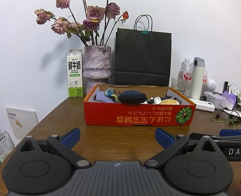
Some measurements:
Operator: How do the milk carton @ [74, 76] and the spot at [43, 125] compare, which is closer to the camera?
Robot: The spot at [43, 125]
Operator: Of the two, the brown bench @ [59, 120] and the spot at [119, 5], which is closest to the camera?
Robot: The brown bench @ [59, 120]
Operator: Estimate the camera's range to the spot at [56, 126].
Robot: 30.3 cm
